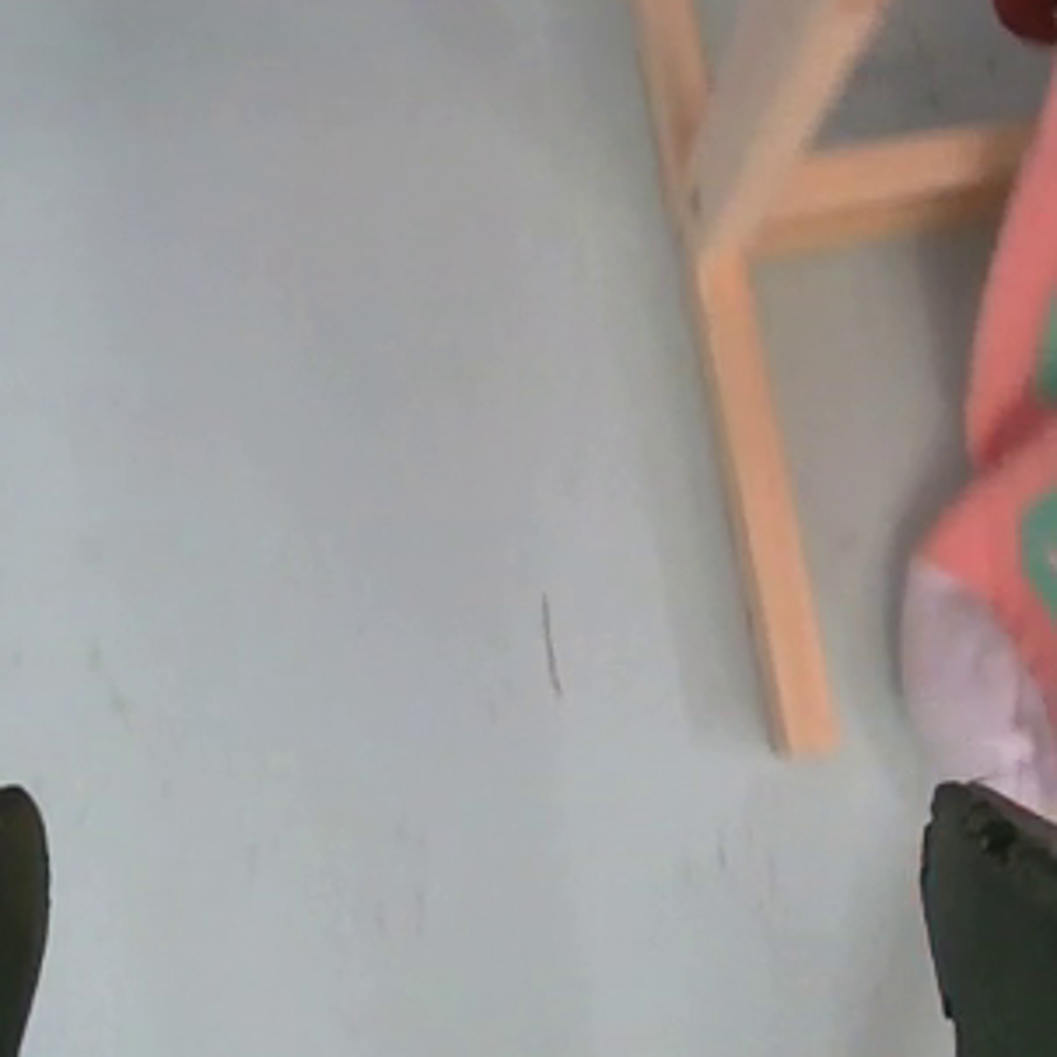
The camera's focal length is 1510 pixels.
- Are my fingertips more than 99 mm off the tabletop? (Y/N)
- Y
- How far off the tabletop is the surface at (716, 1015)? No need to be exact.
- about 0 mm
